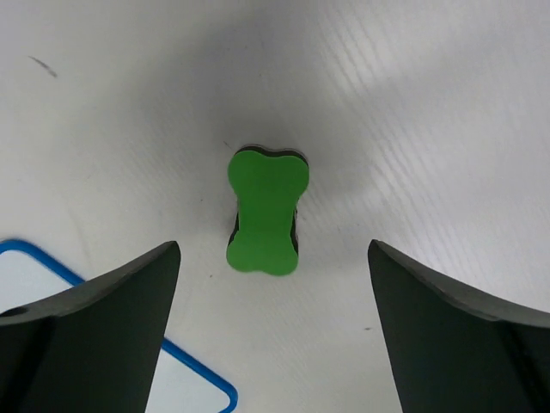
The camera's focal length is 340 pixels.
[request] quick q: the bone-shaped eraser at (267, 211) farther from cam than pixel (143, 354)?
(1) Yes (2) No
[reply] 1
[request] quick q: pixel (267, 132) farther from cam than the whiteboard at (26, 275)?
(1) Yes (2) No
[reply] 2
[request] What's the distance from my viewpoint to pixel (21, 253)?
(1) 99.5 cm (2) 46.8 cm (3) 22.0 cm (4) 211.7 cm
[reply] 3
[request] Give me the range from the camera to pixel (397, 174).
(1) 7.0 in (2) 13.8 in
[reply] 1
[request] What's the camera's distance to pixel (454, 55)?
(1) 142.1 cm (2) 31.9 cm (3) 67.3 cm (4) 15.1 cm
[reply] 4
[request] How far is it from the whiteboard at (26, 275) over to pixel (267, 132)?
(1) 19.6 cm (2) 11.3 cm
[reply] 1
